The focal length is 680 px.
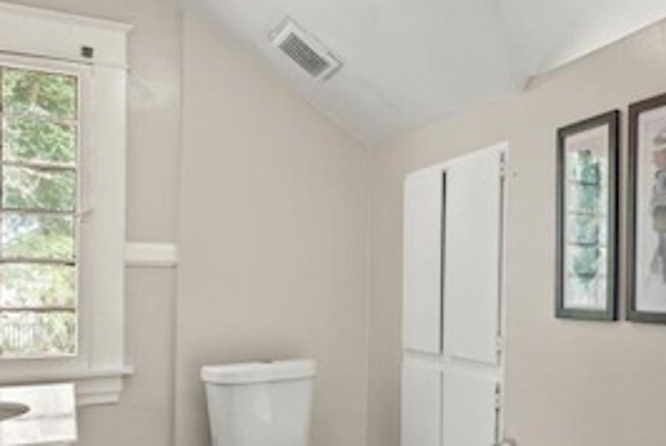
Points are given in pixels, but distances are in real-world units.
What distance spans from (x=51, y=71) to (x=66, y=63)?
0.06 metres

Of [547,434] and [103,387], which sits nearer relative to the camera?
[547,434]

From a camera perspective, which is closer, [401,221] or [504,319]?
[504,319]

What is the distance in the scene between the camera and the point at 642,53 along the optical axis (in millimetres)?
1705

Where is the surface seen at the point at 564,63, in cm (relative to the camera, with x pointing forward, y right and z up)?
(200, 70, 47)

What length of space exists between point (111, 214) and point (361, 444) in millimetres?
1517

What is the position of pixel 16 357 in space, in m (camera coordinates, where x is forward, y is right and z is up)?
(2.86, -1.17, -0.53)

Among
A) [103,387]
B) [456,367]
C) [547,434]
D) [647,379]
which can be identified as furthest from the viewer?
[103,387]

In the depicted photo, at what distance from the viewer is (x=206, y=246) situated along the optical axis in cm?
311

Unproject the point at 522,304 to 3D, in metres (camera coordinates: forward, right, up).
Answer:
(2.11, 0.61, -0.26)

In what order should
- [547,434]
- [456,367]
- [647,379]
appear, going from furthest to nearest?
1. [456,367]
2. [547,434]
3. [647,379]

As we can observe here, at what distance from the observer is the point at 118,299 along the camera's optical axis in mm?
2958

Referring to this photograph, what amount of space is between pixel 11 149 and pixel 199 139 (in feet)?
2.24

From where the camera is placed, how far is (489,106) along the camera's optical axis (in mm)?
2371

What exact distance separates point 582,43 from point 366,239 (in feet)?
5.44

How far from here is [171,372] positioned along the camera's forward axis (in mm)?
3045

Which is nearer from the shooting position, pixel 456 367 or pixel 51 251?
pixel 456 367

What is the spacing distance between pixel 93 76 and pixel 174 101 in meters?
0.30

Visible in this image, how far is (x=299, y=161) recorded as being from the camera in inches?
129

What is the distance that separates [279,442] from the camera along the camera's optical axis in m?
2.84

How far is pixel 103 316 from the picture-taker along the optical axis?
2941mm

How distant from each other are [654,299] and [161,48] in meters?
2.32

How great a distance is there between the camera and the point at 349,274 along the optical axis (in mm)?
3325
